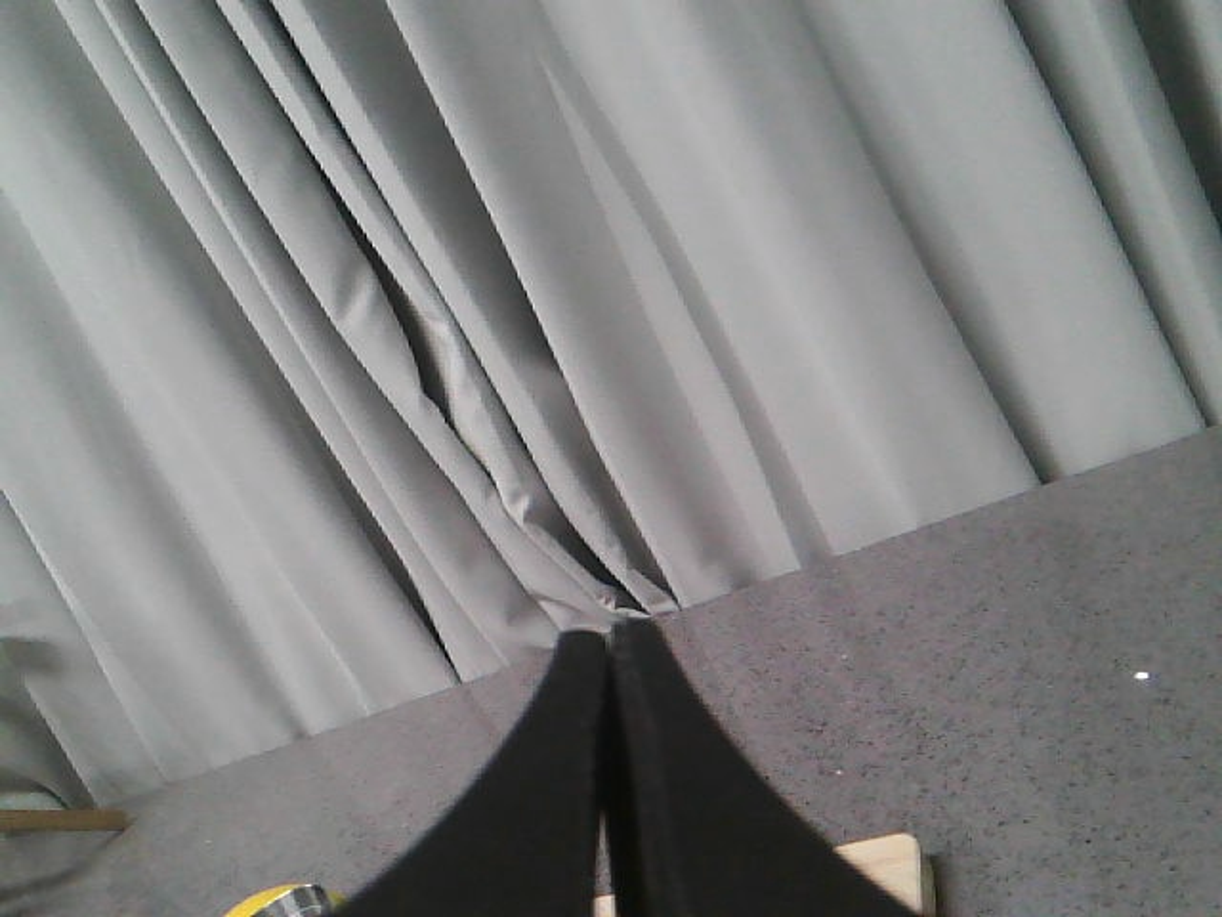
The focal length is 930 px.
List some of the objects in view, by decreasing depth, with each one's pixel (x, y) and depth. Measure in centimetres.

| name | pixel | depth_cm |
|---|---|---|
| brown wooden stick | [10, 820] | 90.0 |
| gray curtain | [361, 358] | 76.1 |
| light wooden board | [896, 864] | 39.0 |

